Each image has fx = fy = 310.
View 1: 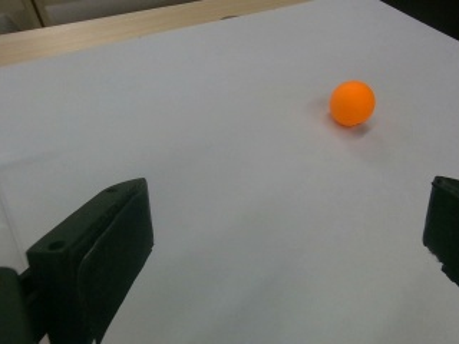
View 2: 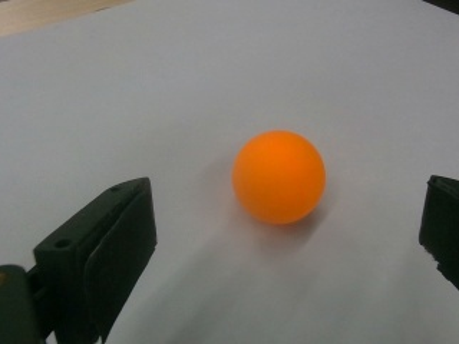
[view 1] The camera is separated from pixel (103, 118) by 27 centimetres.
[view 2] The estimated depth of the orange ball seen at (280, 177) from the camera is 12 centimetres.
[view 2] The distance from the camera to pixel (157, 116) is 18 centimetres.
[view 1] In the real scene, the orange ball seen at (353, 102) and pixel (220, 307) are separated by 19 centimetres, point to point.
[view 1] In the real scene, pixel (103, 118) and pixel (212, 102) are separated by 9 centimetres, point to point.
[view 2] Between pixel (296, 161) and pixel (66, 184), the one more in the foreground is pixel (296, 161).
